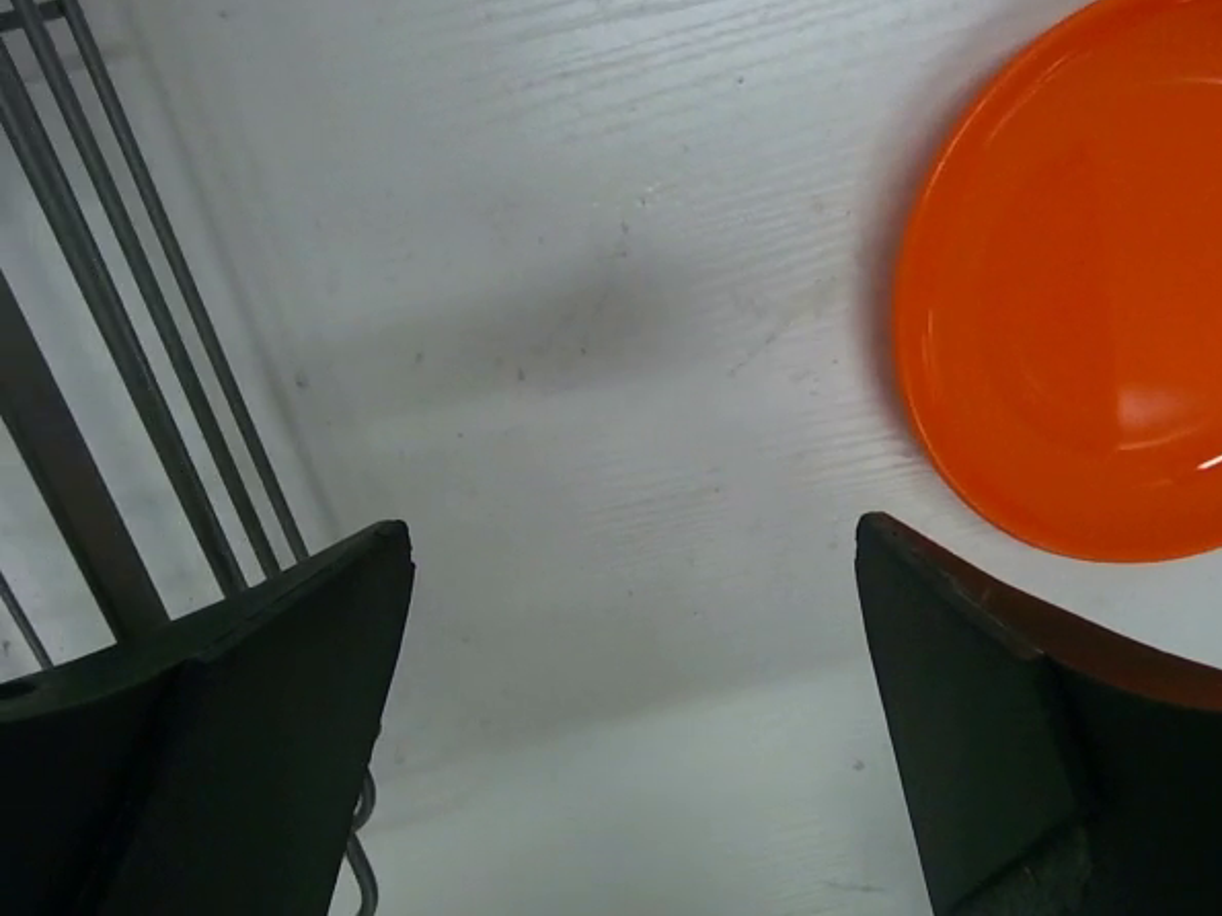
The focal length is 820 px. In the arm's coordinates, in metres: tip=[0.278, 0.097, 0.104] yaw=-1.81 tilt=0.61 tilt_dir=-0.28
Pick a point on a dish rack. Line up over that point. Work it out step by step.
Dish rack: at (37, 417)
Where the gripper would land: (634, 424)
Error right in the image ≈ -0.162 m
Error up in the image ≈ 0.007 m
Image right, in the arm's axes = (cos(yaw), sin(yaw)) = (cos(-1.81), sin(-1.81)) = (-0.237, -0.972)
Image up, in the arm's axes = (-sin(yaw), cos(yaw)) = (0.972, -0.237)
Move = error right · image right + error up · image up = -0.162 · (-0.237, -0.972) + 0.007 · (0.972, -0.237) = (0.045, 0.156) m
Goal = tip + move = (0.278, 0.097) + (0.045, 0.156) = (0.323, 0.253) m
Length of the move = √(0.045² + 0.156²) = 0.162 m
Lined up before the move (within 0.02 m)? 0.162 ≥ 0.02, so no
